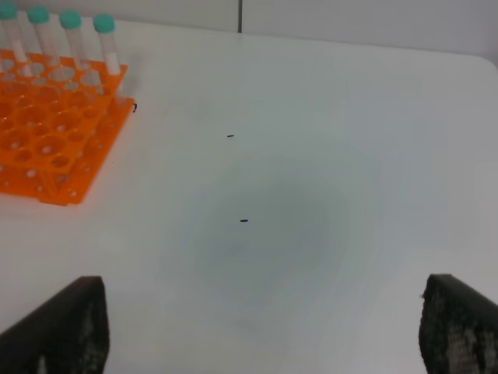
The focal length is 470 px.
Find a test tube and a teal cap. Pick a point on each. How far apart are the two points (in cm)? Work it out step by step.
Test tube: at (18, 40), depth ≈ 49.5 cm
Teal cap: at (103, 21), depth ≈ 48.1 cm
Offset across the image ≈ 9.3 cm
Depth offset = 49.5 - 48.1 = 1.4 cm
Straight-line distance = √(offset across the image² + depth offset²) = √(9.3² + 1.4²) = 9.4 cm
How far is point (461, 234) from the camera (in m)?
0.468
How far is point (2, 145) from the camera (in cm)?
47.5
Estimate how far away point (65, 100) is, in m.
0.501
